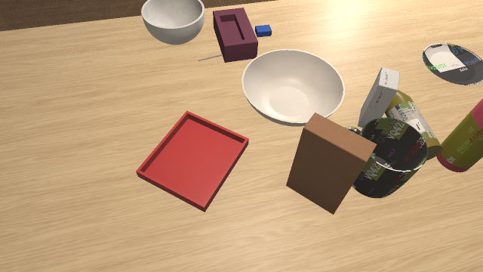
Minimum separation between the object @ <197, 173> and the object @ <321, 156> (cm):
9.1 centimetres
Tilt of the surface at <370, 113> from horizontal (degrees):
90°
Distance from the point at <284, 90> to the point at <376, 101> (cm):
17.9 centimetres
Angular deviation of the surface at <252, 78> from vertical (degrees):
35°
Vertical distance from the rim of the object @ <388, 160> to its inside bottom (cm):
9.3 centimetres
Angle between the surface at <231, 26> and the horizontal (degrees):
0°
